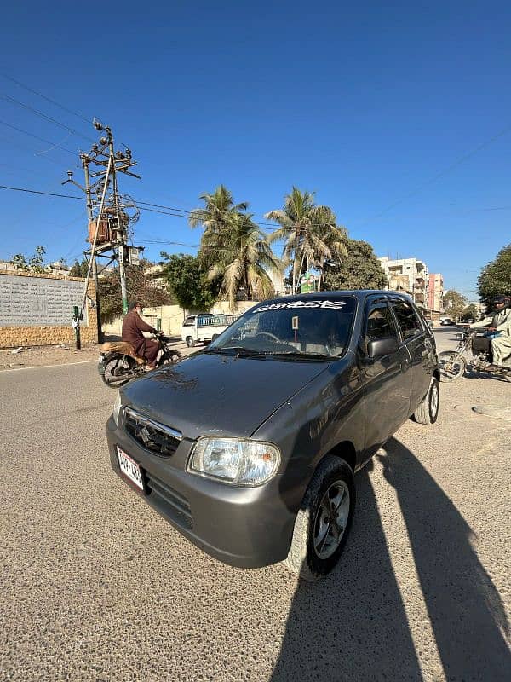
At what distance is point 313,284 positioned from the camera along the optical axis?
75.8 ft

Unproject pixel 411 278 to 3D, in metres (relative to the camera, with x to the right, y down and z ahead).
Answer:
(35.02, -14.03, 73.44)

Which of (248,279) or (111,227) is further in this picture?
(248,279)

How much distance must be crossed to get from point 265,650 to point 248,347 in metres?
1.98

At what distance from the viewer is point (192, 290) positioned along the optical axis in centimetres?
2734

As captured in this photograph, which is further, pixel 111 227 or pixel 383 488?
pixel 111 227

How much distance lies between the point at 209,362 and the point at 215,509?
1.27 m

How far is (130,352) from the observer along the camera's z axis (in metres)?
7.00

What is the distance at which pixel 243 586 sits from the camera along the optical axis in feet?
6.12

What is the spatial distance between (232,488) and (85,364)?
1103 centimetres

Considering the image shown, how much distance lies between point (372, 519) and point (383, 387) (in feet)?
3.20

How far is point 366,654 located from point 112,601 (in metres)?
1.30

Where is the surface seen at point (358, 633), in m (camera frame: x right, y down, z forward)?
(0.49, 1.40, 1.57)

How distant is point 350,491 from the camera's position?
210 centimetres

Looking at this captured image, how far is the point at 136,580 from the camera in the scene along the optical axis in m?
1.90

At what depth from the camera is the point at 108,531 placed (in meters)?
2.31

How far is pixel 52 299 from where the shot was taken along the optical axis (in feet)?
50.3

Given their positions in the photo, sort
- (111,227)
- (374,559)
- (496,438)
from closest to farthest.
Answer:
1. (374,559)
2. (496,438)
3. (111,227)

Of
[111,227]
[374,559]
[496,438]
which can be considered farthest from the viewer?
[111,227]

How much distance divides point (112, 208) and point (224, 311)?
1137 cm

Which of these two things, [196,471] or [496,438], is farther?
[496,438]

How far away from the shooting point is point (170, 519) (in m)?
1.80

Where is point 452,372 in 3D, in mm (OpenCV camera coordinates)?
(4380, 691, 7281)
